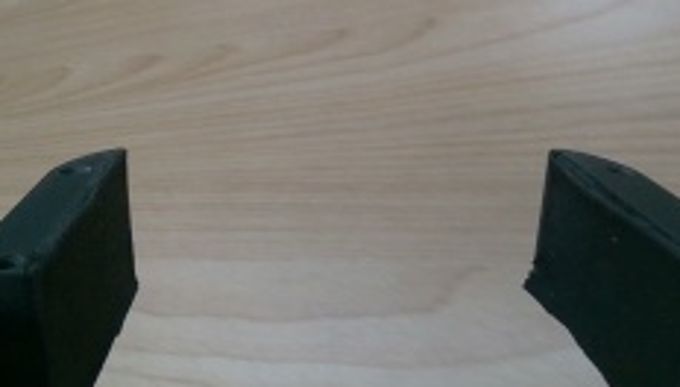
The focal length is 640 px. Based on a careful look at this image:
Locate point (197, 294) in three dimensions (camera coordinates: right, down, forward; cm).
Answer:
(-4.5, 3.1, 19.9)

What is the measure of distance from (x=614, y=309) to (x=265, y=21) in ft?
0.668

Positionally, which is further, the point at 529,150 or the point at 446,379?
the point at 529,150

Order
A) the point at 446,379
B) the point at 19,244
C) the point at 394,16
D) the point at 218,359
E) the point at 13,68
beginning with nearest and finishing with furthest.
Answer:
the point at 19,244 → the point at 446,379 → the point at 218,359 → the point at 394,16 → the point at 13,68

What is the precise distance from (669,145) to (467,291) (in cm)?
6.8

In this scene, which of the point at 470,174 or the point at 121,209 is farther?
the point at 470,174

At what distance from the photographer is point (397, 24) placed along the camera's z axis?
23.3 cm

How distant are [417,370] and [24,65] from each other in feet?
0.788

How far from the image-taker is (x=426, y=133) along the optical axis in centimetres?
20.5

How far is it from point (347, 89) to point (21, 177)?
0.140 m

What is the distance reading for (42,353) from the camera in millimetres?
68

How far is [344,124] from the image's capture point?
0.711ft

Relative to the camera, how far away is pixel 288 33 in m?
0.249

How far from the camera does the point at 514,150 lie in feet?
0.631

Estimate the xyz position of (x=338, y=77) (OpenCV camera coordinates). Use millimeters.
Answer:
(-1, -42, 229)

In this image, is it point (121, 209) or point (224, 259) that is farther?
point (224, 259)

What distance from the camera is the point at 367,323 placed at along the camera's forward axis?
0.583 feet

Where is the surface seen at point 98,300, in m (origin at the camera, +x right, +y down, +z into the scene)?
(-0.032, 0.014, 0.083)

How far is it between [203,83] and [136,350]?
0.107 meters

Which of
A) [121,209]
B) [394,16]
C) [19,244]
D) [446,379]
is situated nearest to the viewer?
[19,244]

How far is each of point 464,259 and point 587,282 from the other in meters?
0.089

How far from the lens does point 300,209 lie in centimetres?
20.4

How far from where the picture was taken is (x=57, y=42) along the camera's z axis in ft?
0.976
